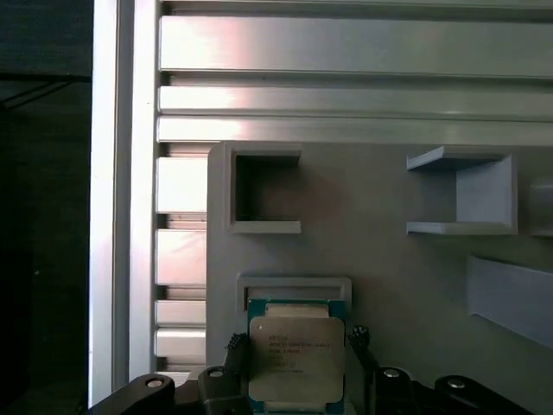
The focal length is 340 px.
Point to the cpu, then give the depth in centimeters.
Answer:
[295,364], 15.3 centimeters

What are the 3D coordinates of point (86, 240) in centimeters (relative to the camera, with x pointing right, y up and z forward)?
(-56.6, -8.6, 102.1)

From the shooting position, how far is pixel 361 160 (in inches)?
7.28

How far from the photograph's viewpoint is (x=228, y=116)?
192 millimetres

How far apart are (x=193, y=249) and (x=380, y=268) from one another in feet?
0.338

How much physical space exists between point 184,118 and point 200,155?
0.023 metres

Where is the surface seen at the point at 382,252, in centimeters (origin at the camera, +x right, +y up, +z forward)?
(5.8, -2.2, 18.4)

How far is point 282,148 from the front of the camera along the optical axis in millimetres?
148

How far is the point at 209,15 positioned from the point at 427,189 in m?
0.156

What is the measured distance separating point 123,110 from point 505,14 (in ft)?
0.732

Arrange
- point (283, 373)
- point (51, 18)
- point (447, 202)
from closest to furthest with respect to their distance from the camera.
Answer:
point (283, 373)
point (447, 202)
point (51, 18)

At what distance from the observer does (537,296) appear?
139 millimetres

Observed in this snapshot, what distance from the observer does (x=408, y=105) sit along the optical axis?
7.56 inches

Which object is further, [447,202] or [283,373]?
[447,202]

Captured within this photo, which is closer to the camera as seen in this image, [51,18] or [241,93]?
[241,93]

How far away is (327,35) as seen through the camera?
0.626 ft

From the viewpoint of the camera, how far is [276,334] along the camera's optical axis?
0.503ft

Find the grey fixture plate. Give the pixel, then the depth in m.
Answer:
(389,269), 0.184 m

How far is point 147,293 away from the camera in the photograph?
190 millimetres
